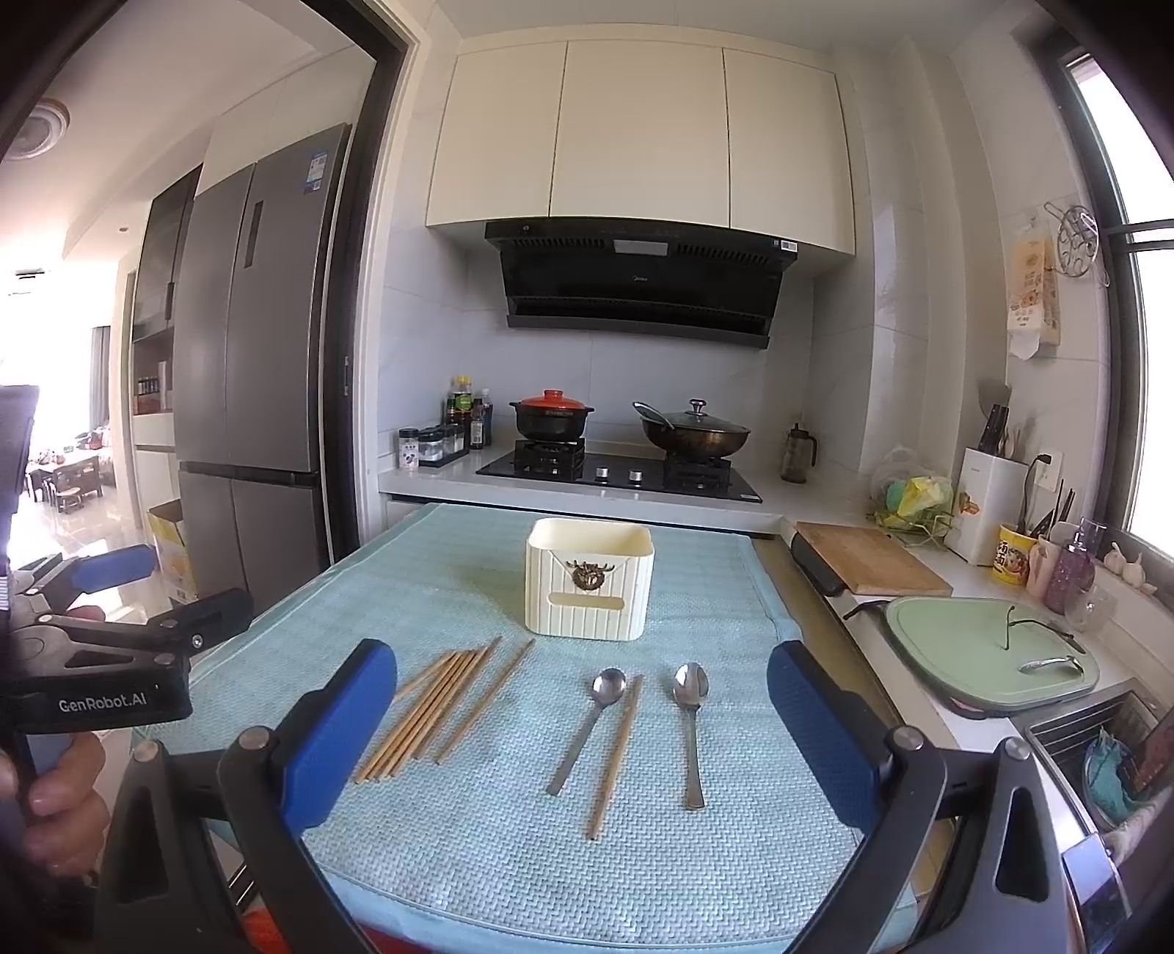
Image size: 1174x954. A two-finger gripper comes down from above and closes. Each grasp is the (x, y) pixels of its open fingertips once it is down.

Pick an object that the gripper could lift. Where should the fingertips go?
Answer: [[583, 688], [632, 693]]

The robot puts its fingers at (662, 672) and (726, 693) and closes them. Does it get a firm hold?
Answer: Yes

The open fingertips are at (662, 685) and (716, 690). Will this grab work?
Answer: Yes

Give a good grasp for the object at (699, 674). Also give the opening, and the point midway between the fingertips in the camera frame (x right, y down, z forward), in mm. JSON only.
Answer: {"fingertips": [[663, 688], [715, 694]], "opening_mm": 60, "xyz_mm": [126, 210, 477]}

